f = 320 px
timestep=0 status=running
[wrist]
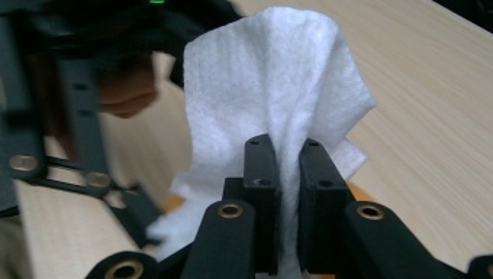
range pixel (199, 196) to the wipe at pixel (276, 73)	5.3 cm
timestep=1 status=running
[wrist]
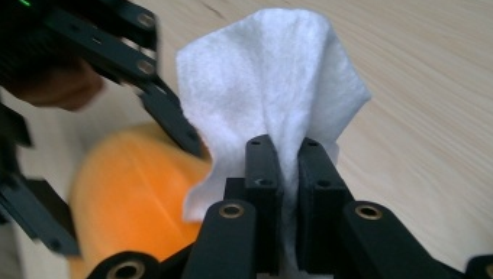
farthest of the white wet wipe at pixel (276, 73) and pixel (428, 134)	pixel (428, 134)
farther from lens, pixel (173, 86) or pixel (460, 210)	pixel (173, 86)
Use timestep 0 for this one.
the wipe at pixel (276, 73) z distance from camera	9.9 cm
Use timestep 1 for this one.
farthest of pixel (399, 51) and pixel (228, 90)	pixel (399, 51)
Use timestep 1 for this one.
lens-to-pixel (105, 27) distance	14.8 cm
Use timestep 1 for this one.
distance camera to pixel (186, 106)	11.5 cm
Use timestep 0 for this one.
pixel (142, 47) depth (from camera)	14.0 cm
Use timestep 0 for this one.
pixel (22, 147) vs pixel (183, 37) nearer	pixel (22, 147)
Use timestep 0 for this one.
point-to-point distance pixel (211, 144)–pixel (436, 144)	26.5 cm
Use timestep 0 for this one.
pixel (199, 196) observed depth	11.7 cm
